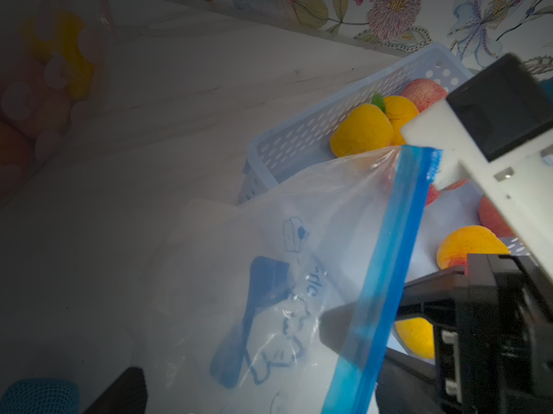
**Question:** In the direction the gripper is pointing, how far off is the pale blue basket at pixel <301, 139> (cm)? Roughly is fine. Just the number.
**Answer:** 24

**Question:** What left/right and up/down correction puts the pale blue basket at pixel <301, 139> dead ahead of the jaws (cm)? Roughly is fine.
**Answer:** right: 4, then up: 2

